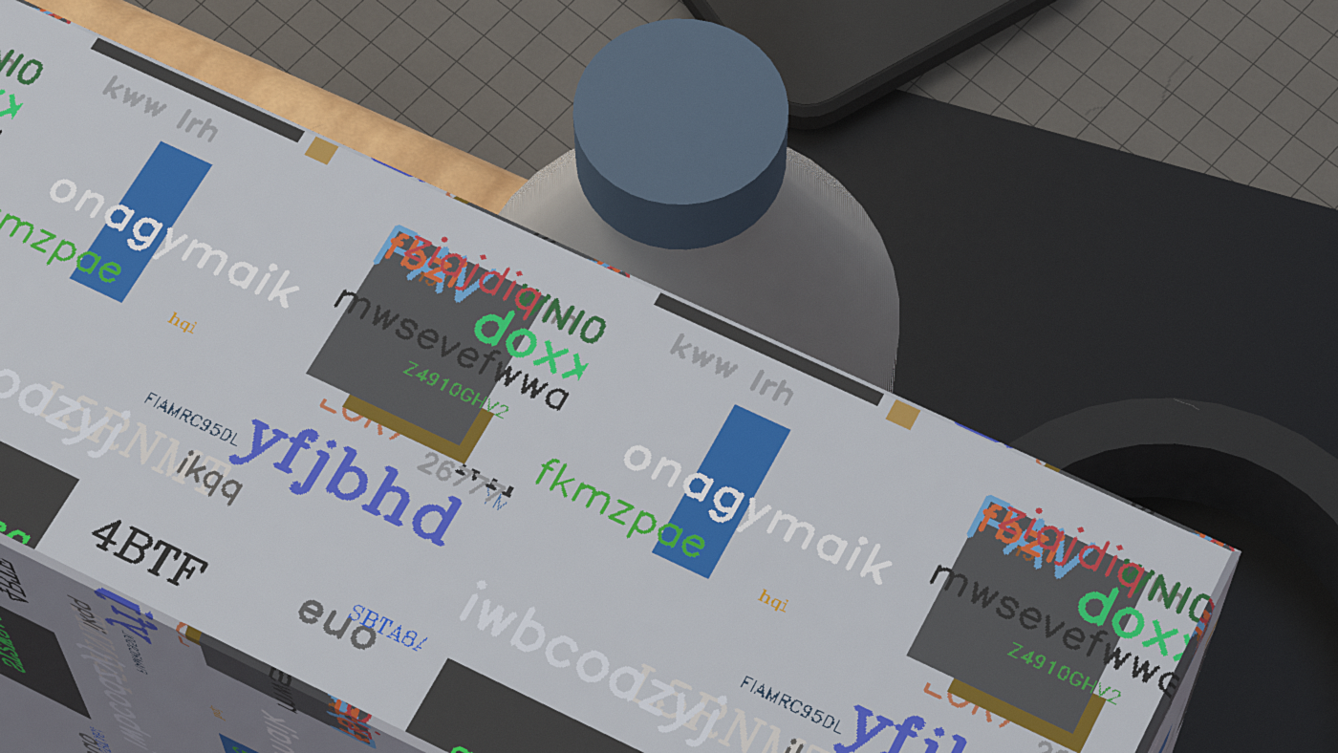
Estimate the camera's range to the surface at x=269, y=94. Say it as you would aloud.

Six hundred ninety-five millimetres.

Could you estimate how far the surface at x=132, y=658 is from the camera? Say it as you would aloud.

Three hundred eighty millimetres.

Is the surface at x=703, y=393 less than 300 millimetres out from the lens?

No.

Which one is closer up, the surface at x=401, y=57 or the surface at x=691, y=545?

The surface at x=691, y=545.

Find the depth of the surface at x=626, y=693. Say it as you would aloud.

Three hundred fifty-nine millimetres.

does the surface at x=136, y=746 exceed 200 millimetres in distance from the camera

Yes.

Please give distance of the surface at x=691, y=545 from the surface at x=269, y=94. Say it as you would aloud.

Three hundred forty-six millimetres.

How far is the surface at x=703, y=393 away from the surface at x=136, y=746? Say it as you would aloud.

Eighty-six millimetres.

